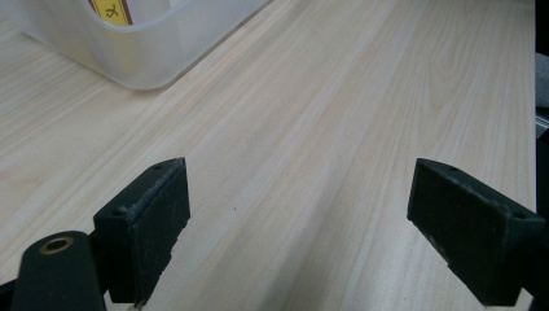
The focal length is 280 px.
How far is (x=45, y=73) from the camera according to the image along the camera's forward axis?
17.8 centimetres

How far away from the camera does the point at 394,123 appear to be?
0.186m

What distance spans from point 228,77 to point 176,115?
4.7 centimetres

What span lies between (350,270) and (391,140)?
0.088 m

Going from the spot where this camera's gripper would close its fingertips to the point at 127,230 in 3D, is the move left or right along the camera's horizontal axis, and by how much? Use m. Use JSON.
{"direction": "left", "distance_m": 0.041}

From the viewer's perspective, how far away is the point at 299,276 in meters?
0.127

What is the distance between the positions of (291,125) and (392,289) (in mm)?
103

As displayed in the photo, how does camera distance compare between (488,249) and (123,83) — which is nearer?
(488,249)

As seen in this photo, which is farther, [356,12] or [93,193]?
[356,12]

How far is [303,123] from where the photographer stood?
17.8cm

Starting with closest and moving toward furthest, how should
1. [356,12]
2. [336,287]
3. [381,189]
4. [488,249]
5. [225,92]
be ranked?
[488,249], [336,287], [381,189], [225,92], [356,12]

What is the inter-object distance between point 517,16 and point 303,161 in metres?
0.304

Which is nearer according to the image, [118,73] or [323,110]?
[118,73]

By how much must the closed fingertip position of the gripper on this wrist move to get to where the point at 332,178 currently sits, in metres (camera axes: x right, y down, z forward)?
(0.022, 0.006, 0.045)

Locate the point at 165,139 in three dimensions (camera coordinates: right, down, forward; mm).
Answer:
(-62, -9, 160)

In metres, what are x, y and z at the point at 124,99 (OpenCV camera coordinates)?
(-0.092, -0.035, 0.173)

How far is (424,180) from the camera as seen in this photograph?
0.086 metres

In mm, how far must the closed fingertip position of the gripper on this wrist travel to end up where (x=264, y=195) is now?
41

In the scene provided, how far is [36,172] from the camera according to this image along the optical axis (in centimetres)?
14.1

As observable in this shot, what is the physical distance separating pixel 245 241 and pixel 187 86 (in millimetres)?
110

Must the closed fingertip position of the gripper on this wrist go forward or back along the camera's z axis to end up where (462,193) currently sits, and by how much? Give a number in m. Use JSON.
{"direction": "back", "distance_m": 0.040}

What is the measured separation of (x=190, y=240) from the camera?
0.430 feet

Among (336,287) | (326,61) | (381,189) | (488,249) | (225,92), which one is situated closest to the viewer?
(488,249)

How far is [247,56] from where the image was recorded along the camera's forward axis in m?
0.208

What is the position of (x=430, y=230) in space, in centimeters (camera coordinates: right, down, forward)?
(4.8, 2.3, 8.5)

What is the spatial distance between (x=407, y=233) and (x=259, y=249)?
7.6 centimetres

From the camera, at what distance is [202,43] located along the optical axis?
0.182 metres
